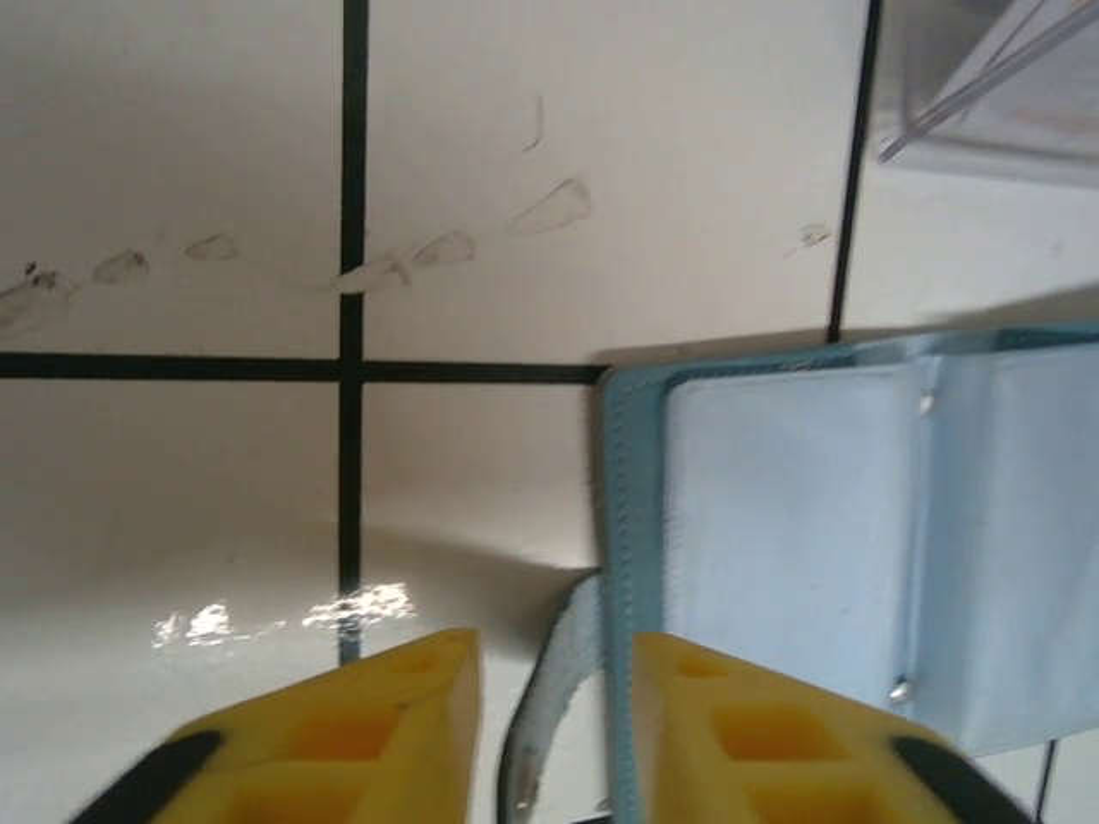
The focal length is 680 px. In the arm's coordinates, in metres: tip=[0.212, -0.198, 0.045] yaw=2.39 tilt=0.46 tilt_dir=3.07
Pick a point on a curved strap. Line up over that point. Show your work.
Curved strap: pixel (546, 723)
Going straight down, the gripper lands at: (483, 564)
Offset right in the picture ≈ 0.012 m
Offset up in the picture ≈ -0.035 m
Picture right, in the arm's axes = (cos(yaw), sin(yaw)) = (cos(2.39), sin(2.39)) = (-0.731, 0.683)
Picture up, in the arm's axes = (-sin(yaw), cos(yaw)) = (-0.683, -0.731)
Move = offset right * picture right + offset up * picture up = 0.012 * (-0.731, 0.683) + (-0.035) * (-0.683, -0.731) = (0.015, 0.034) m
Goal = tip + move = (0.212, -0.198) + (0.015, 0.034) = (0.227, -0.164) m
Distance to move = sqrt(0.015^2 + 0.034^2) = 0.037 m
Already lined up (within 0.02 m)? 0.037 >= 0.02, so no
